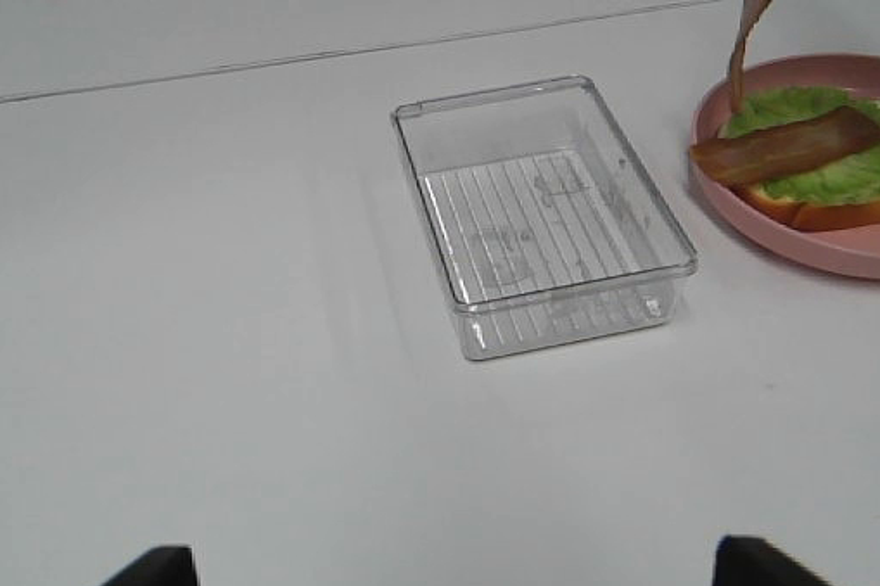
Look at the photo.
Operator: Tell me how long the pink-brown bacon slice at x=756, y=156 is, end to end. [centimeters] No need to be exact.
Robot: Around 12 centimeters, longest side.
